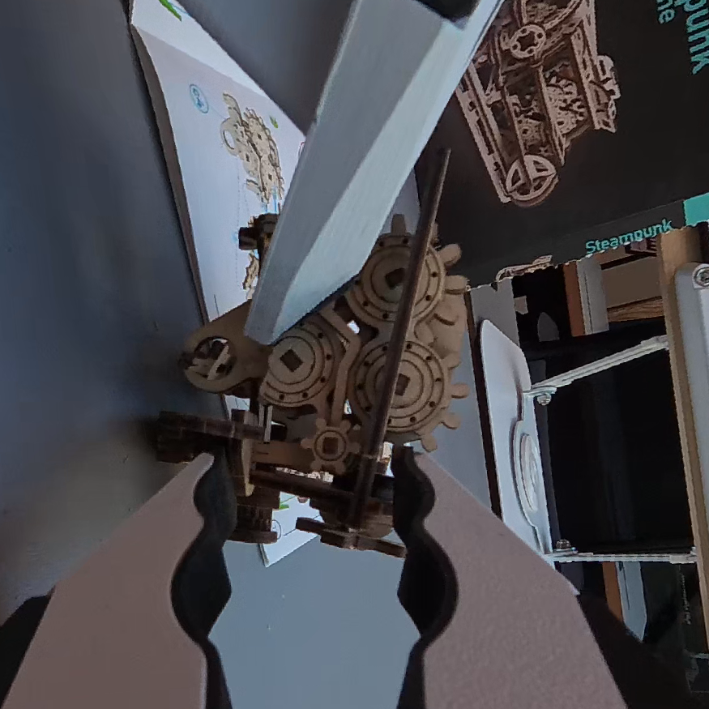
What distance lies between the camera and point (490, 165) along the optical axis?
1.305 feet

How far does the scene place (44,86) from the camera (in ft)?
0.528

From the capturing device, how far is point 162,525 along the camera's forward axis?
10.1 centimetres

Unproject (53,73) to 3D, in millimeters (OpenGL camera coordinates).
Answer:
(-70, 61, -165)

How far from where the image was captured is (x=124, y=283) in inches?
6.56

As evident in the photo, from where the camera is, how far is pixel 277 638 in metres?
0.184

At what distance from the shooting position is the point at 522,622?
0.082 m

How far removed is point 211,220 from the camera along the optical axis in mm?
204

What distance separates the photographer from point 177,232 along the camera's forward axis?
0.632ft

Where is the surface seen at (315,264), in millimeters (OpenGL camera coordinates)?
(-8, 14, -125)

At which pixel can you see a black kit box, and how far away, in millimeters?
(642,23), 371 millimeters
